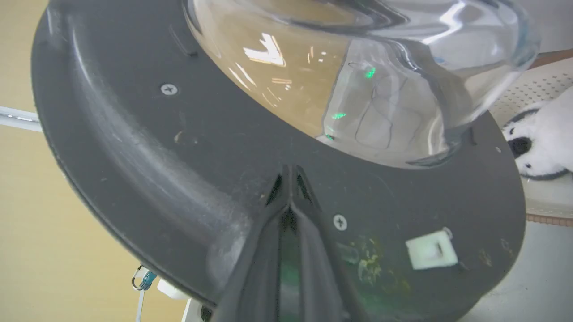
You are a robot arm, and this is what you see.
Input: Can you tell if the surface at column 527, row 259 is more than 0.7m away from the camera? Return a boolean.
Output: False
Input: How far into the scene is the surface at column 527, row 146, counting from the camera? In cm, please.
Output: 35.3
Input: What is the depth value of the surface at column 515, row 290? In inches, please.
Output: 14.8
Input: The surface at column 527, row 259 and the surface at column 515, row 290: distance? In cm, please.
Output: 6.2
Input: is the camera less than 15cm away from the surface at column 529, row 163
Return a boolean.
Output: False
